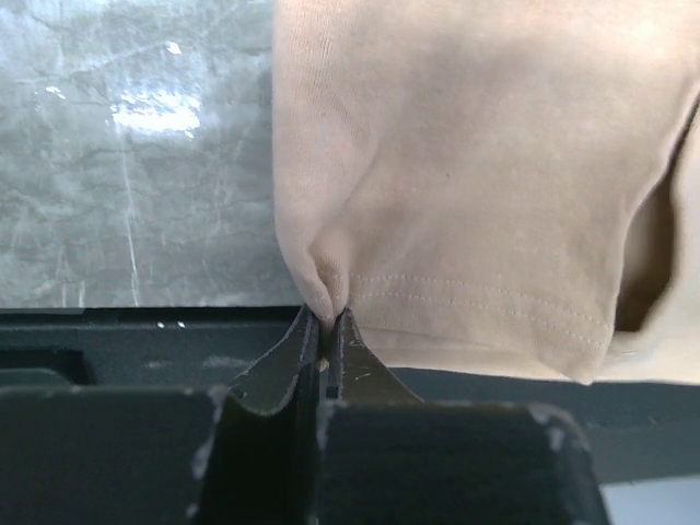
The z-distance from the camera to the point at x=96, y=202 is 12.5 cm.
Between the point at x=269, y=319 and the point at x=202, y=132, the lens is nearest to the point at x=202, y=132.
Judging by eye, the point at x=457, y=226 is 14.0 cm from the camera.
The z-distance from the camera to the point at x=469, y=413 is 3.3 cm.
